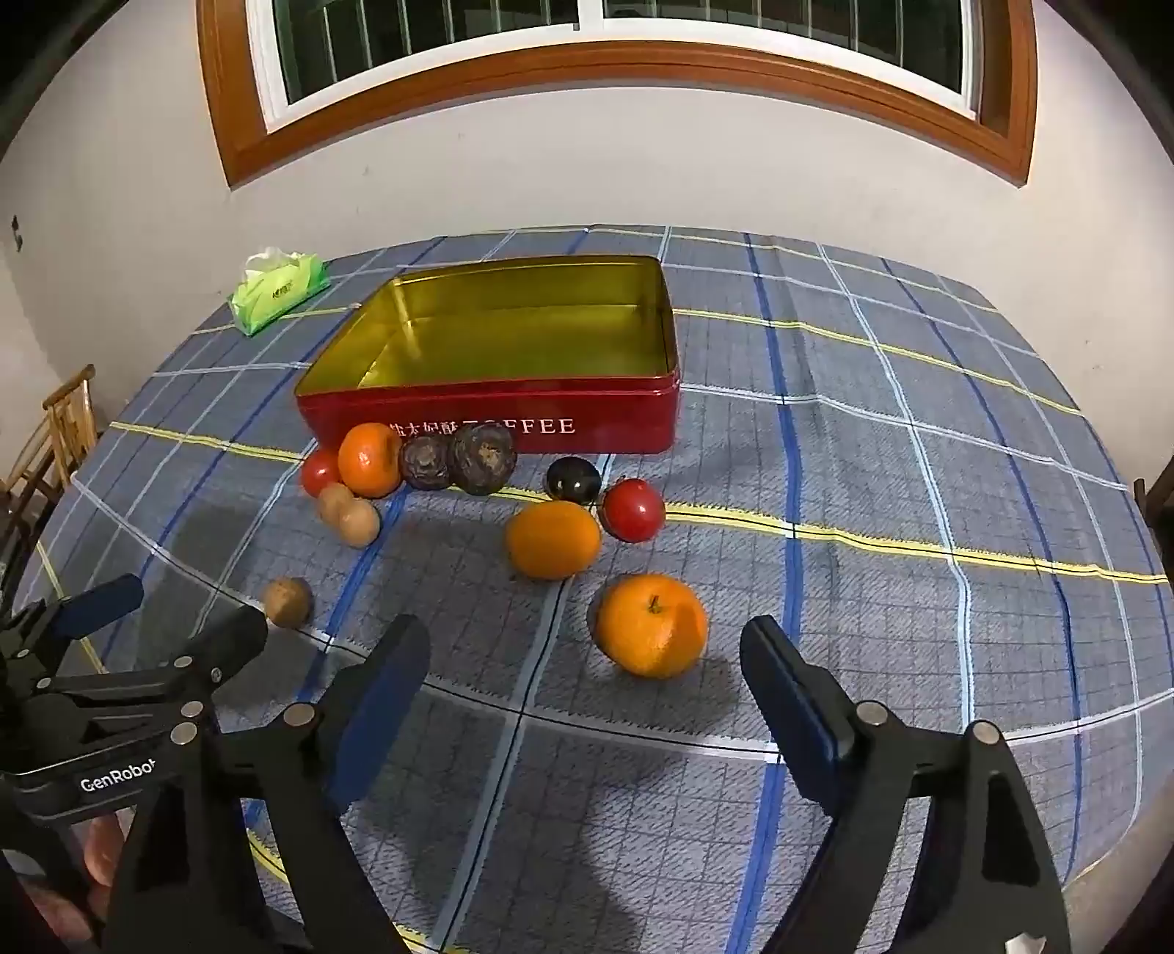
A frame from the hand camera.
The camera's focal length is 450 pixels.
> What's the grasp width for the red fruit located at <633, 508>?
29 millimeters
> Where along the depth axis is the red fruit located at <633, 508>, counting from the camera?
200 millimeters
